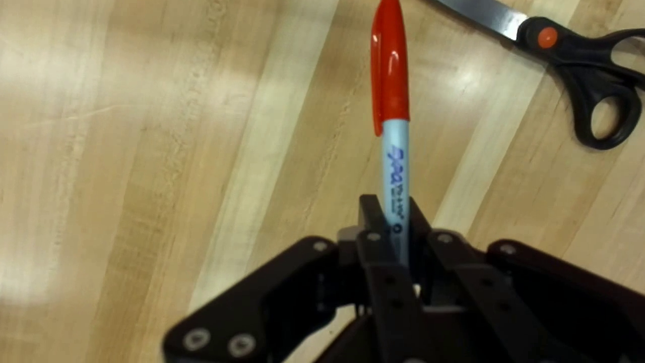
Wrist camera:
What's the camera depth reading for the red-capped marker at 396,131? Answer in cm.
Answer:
Roughly 14.1 cm.
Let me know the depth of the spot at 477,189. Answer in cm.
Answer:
Somewhere near 23.9 cm.
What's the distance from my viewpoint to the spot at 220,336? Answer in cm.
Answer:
8.2 cm from the camera.
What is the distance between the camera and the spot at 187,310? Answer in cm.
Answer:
Roughly 23.5 cm.
